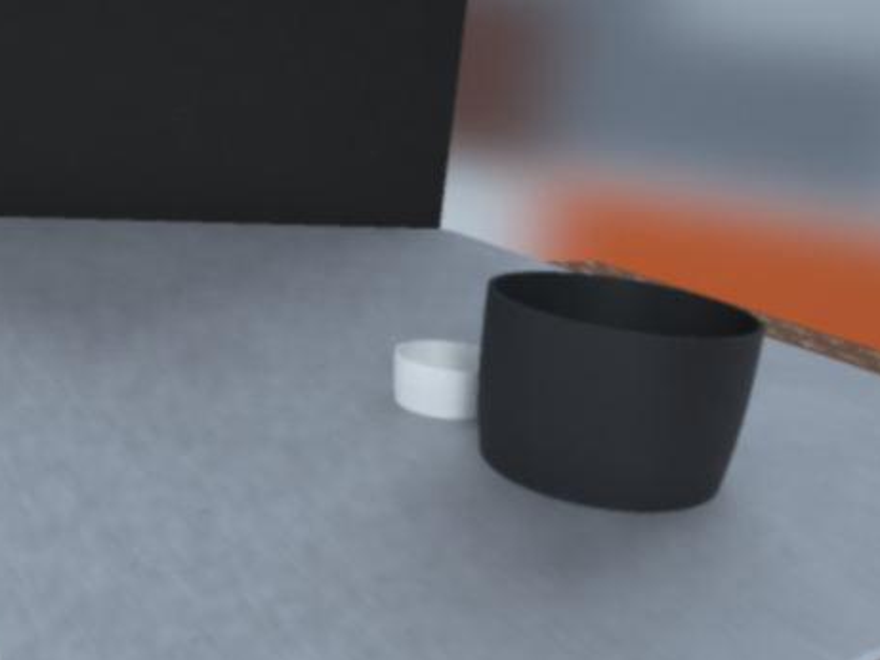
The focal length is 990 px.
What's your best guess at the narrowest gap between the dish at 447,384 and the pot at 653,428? 7 millimeters
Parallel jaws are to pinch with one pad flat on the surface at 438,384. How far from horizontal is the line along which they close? 6°
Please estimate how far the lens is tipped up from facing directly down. 76°
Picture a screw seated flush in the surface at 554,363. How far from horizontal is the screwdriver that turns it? 1°
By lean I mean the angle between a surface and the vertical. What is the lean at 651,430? 4°
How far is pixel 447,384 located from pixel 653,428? 118 millimeters
